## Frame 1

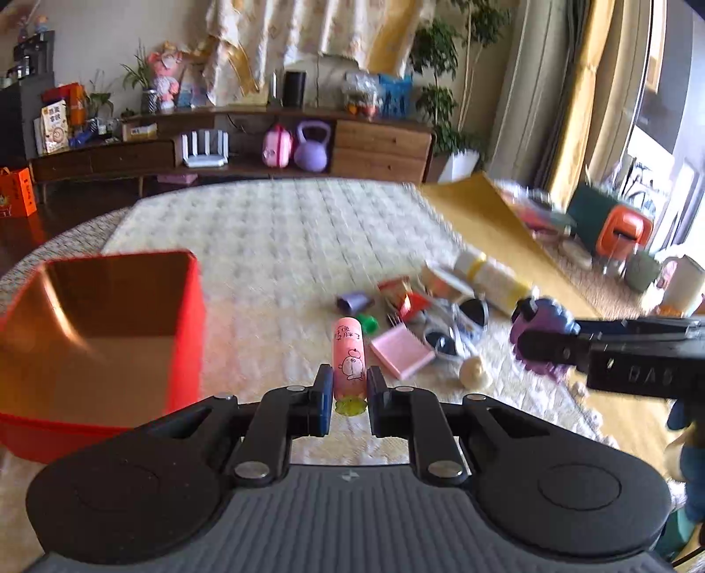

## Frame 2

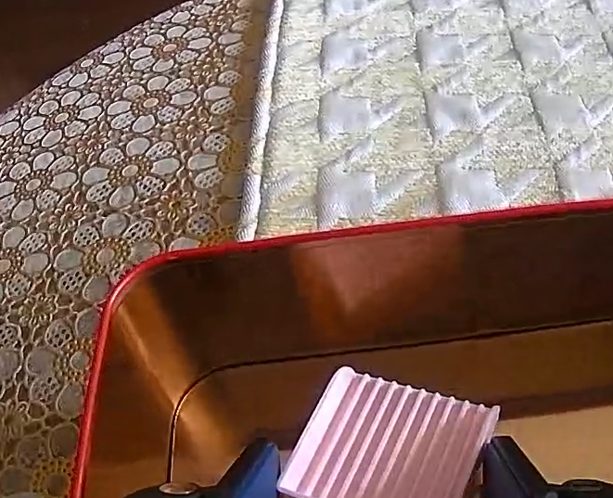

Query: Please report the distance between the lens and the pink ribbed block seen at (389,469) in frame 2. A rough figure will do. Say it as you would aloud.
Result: One hundred fifty-four millimetres.
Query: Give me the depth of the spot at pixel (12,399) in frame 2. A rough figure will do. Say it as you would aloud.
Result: Two hundred twenty-four millimetres.
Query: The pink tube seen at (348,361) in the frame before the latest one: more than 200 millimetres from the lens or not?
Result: No.
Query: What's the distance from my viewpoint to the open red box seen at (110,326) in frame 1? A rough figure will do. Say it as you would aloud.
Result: Two hundred fifty-five millimetres.
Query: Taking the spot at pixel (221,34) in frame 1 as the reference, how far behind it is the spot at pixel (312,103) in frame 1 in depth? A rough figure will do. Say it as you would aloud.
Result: Five hundred three millimetres.
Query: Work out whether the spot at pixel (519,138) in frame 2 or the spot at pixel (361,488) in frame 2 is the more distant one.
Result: The spot at pixel (519,138) in frame 2.
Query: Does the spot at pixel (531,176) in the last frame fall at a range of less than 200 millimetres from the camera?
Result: No.
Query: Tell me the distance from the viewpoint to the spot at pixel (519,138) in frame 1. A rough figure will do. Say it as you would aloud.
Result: One thousand four hundred seventy-nine millimetres.
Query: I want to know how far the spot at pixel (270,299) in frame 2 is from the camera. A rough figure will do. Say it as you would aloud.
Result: One hundred seventy-two millimetres.
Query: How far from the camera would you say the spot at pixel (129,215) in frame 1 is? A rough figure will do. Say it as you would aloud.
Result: Four hundred thirty millimetres.
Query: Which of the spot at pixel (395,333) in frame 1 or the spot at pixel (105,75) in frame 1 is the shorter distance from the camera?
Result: The spot at pixel (395,333) in frame 1.
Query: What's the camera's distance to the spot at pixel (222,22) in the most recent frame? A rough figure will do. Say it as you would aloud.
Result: Three hundred fifty-four millimetres.
